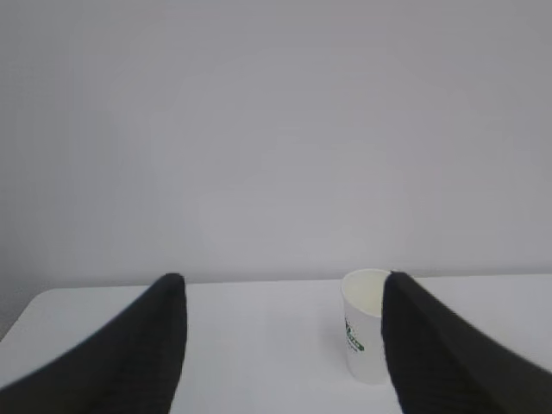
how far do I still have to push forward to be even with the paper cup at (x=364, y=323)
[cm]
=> 28.4 centimeters
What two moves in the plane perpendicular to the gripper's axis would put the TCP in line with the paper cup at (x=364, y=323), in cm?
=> 9.2 centimeters to the right, 22.7 centimeters down
